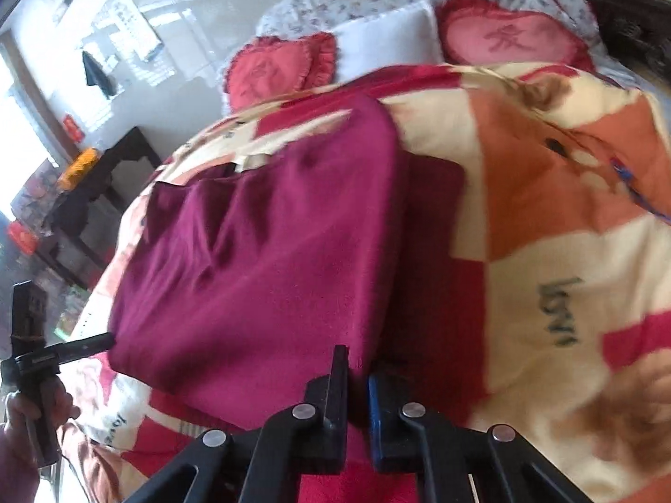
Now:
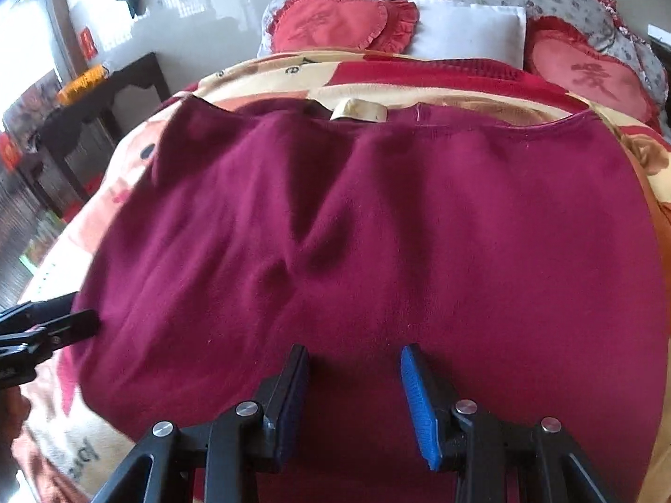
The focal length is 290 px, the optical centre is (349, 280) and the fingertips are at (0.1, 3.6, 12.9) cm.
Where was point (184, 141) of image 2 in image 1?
[159, 212]
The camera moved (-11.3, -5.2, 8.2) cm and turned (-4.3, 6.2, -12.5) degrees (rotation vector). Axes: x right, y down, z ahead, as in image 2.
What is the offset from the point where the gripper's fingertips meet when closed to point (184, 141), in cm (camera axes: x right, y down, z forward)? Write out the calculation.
Same point in image 1: (159, 212)
Lens distortion: too large to triangulate
Depth ≈ 18.0 cm
Right of the camera ≈ -12.9 cm
Down from the camera ≈ -10.9 cm
Offset = (right, down, depth) − fingertips = (-12.9, -10.9, 18.0) − (0.1, 3.6, 12.9) = (-13.0, -14.5, 5.1) cm
Between the fingers? no
